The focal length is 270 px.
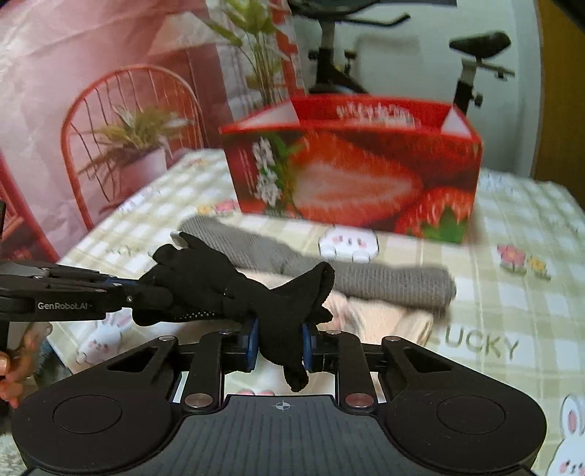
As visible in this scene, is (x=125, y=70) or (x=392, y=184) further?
(x=125, y=70)

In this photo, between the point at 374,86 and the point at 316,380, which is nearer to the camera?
the point at 316,380

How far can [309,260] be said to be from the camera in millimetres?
264

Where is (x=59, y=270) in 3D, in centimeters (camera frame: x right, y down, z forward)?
(-18.7, 1.3, 17.5)

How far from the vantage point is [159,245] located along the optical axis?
0.38 m

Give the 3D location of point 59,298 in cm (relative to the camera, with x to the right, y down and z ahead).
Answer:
(-13.0, 2.6, 12.1)

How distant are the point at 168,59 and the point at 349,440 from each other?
0.82 meters

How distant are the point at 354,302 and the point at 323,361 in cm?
12.5

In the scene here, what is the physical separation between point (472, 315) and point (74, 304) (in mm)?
311

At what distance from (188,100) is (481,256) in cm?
77.8

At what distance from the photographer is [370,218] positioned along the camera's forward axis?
1.010 feet

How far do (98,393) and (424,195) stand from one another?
30.2 cm

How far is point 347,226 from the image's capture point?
33.2cm

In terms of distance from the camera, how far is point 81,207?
1.751 ft

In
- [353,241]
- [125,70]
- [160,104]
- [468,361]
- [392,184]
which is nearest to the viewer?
[468,361]

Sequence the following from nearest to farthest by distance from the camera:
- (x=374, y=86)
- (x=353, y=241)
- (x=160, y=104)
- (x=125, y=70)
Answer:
(x=353, y=241) → (x=125, y=70) → (x=160, y=104) → (x=374, y=86)

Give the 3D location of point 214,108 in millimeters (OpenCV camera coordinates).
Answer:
(-200, -451, 737)

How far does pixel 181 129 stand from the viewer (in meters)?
0.68

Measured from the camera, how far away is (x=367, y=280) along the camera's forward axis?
0.22 metres

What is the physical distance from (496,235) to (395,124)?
0.842 ft

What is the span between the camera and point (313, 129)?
0.27 meters

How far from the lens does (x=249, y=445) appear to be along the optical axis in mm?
43

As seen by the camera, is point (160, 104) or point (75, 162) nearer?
point (75, 162)
